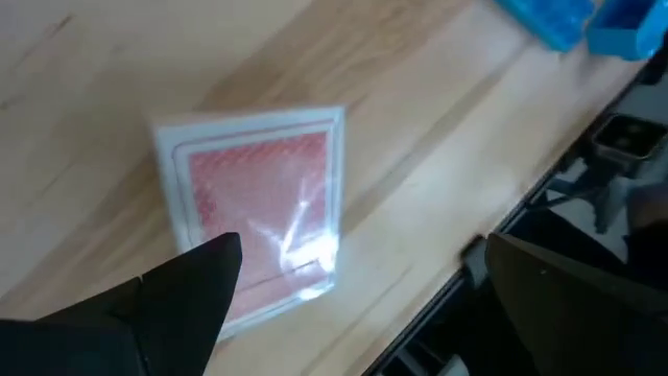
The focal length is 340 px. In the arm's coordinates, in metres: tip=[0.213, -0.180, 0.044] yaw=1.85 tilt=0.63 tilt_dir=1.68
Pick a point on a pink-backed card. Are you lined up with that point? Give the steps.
Pink-backed card: at (256, 213)
Where the gripper would land if it went straight down: (298, 199)
Gap right in the image ~ -0.019 m
Gap up in the image ~ -0.001 m
Image right, in the arm's axes = (cos(yaw), sin(yaw)) = (cos(1.85), sin(1.85)) = (-0.276, 0.961)
Image up, in the arm's axes = (-sin(yaw), cos(yaw)) = (-0.961, -0.276)
Move = gap right * image right + gap up * image up = -0.019 * (-0.276, 0.961) + (-0.001) * (-0.961, -0.276) = (0.006, -0.018) m
New position = tip + move = (0.213, -0.180) + (0.006, -0.018) = (0.219, -0.198) m
Length of the move = sqrt(0.006**2 + (-0.018)**2) = 0.019 m
Lined up (within 0.02 m)? 0.019 < 0.02, so yes
